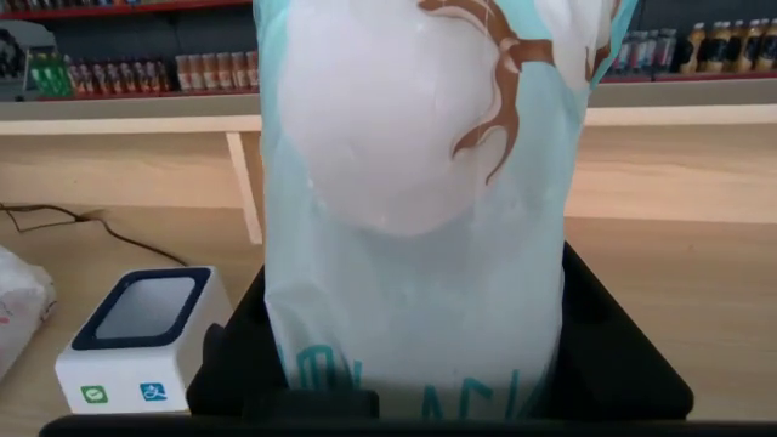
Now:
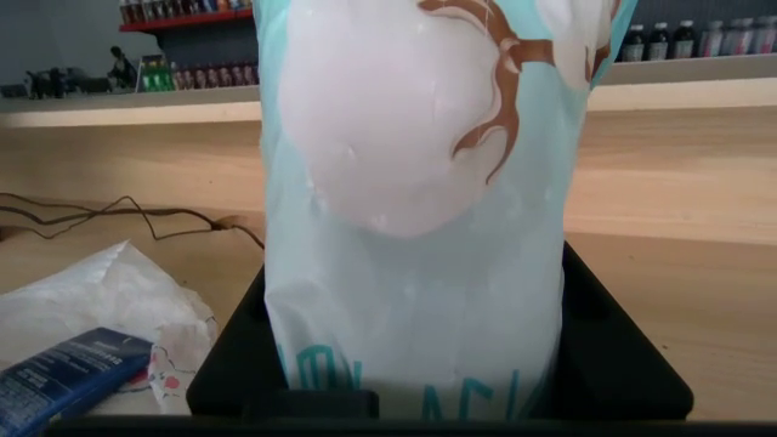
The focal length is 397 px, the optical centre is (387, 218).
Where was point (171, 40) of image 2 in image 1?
[62, 31]
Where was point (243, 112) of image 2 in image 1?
[79, 127]
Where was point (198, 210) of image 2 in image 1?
[62, 206]
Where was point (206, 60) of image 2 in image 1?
[103, 54]
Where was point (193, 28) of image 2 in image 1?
[86, 20]
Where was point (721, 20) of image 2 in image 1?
hidden
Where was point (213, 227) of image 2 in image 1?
[76, 220]
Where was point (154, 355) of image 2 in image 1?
out of view
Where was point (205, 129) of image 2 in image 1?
[61, 137]
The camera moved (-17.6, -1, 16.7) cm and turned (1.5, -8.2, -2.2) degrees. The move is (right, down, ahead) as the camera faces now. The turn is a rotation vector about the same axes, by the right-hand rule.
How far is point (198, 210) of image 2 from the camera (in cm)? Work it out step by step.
Same point in image 1: (62, 206)
Lens distortion: small
Corrected for the turn = (62, 206) rotated by (-1.5, 8.2, 2.2) degrees = (148, 207)
Shift in x = 148 - 198 = -50 px
Pixels from centre = 148 - 387 = -239 px
Depth = (focal length * move right - pixels from centre * move ahead) / shift = (397 * (-17.6) - (-239) * 16.7) / (-50) = (-6987.2 - (-3991.3)) / (-50) = -2995.9 / (-50) = 59.9 cm
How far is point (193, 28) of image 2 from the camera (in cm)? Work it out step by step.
Same point in image 1: (86, 20)
Lens distortion: small
Corrected for the turn = (86, 20) rotated by (-1.5, 8.2, 2.2) degrees = (177, 40)
Shift in x = 177 - 193 = -16 px
Pixels from centre = 177 - 387 = -210 px
Depth = (focal length * move right - pixels from centre * move ahead) / shift = (397 * (-17.6) - (-210) * 16.7) / (-16) = (-6987.2 - (-3507)) / (-16) = -3480.2 / (-16) = 217.5 cm
